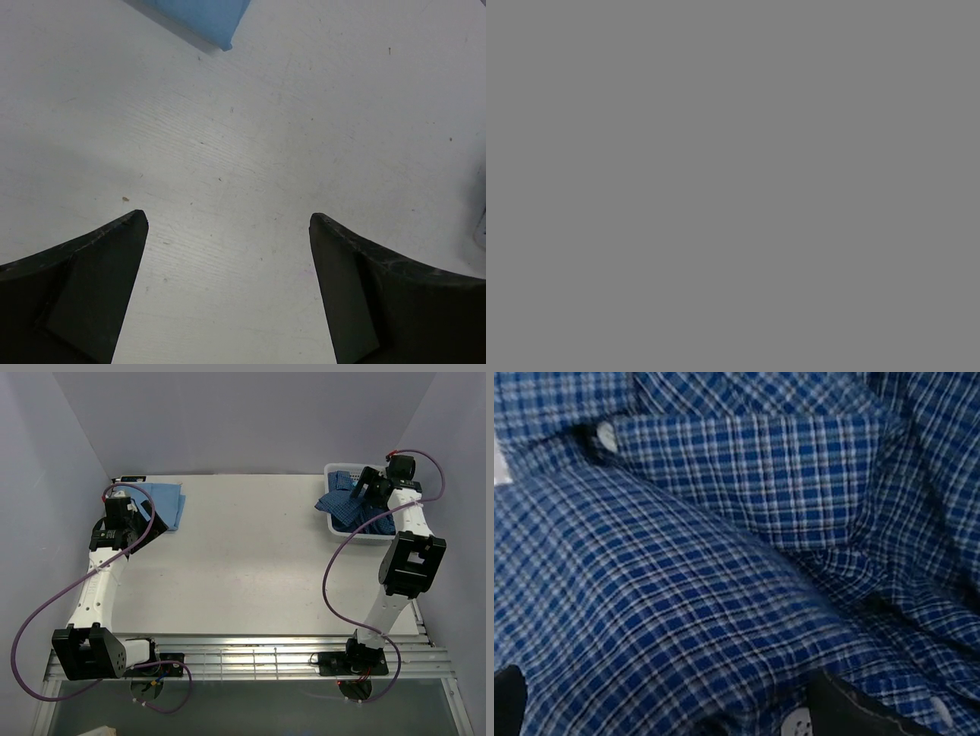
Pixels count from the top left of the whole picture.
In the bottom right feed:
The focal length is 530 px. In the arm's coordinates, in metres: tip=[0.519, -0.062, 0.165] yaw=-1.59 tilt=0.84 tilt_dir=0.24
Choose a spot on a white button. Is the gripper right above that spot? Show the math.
White button: pixel (796, 729)
Where the gripper would land: (665, 681)
Offset right in the picture ≈ 0.036 m
Offset up in the picture ≈ -0.015 m
Picture right, in the arm's axes = (cos(yaw), sin(yaw)) = (cos(-1.59), sin(-1.59)) = (-0.019, -1.000)
Picture up, in the arm's axes = (-sin(yaw), cos(yaw)) = (1.000, -0.019)
Move = offset right × picture right + offset up × picture up = 0.036 × (-0.019, -1.000) + (-0.015) × (1.000, -0.019) = (-0.016, -0.036) m
Goal = tip + move = (0.519, -0.062) + (-0.016, -0.036) = (0.503, -0.098) m
Length of the move = √((-0.016)² + (-0.036)²) = 0.039 m
Lined up (within 0.02 m)? 0.039 ≥ 0.02, so no
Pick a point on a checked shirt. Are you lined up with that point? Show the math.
Checked shirt: pixel (661, 601)
Where the gripper would land: (665, 681)
Offset right in the picture ≈ -0.002 m
Offset up in the picture ≈ 0.022 m
Picture right, in the arm's axes = (cos(yaw), sin(yaw)) = (cos(-1.59), sin(-1.59)) = (-0.019, -1.000)
Picture up, in the arm's axes = (-sin(yaw), cos(yaw)) = (1.000, -0.019)
Move = offset right × picture right + offset up × picture up = -0.002 × (-0.019, -1.000) + 0.022 × (1.000, -0.019) = (0.022, 0.002) m
Goal = tip + move = (0.519, -0.062) + (0.022, 0.002) = (0.541, -0.060) m
Length of the move = √(0.022² + 0.002²) = 0.022 m
Lined up (within 0.02 m)? 0.022 ≥ 0.02, so no
